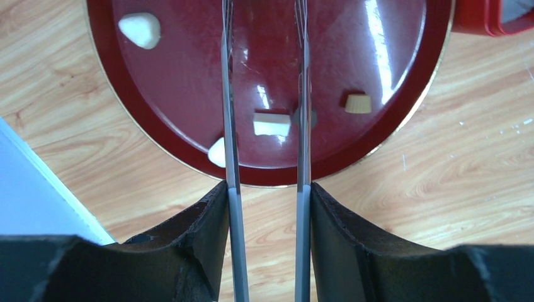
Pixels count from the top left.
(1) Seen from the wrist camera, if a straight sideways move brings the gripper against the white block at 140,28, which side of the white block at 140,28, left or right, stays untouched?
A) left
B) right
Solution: A) left
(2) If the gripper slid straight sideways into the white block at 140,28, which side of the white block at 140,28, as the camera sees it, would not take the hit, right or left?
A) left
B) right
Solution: A) left
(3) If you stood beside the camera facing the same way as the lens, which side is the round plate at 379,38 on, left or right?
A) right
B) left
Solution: A) right
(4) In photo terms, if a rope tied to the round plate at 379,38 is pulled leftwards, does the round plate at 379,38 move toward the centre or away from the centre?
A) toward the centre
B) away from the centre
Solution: A) toward the centre
